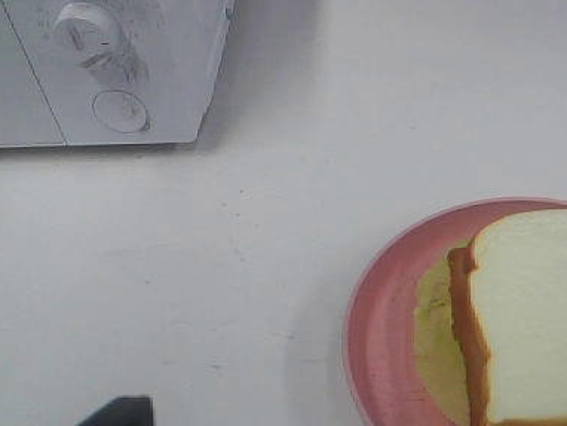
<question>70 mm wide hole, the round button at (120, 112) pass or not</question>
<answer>yes</answer>
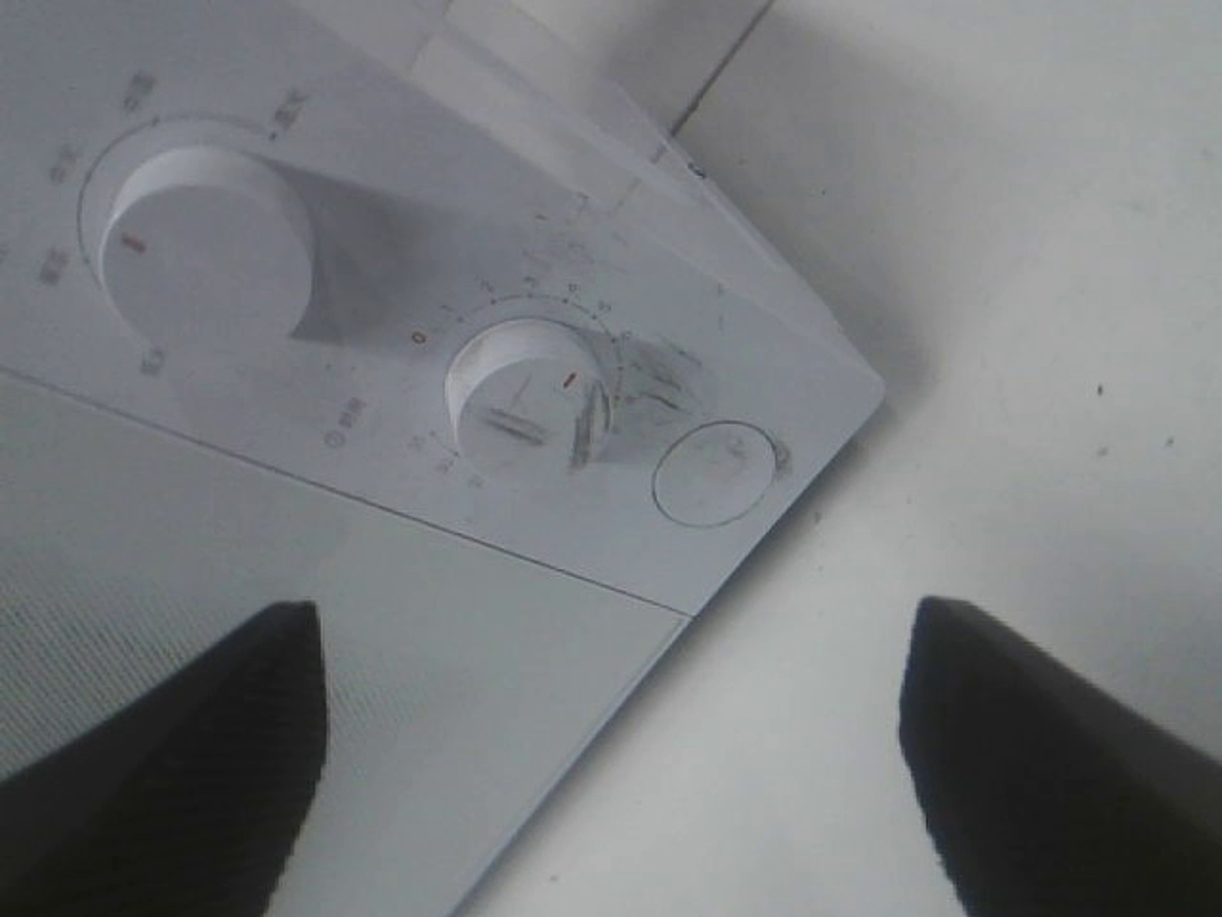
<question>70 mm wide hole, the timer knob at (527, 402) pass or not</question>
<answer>yes</answer>
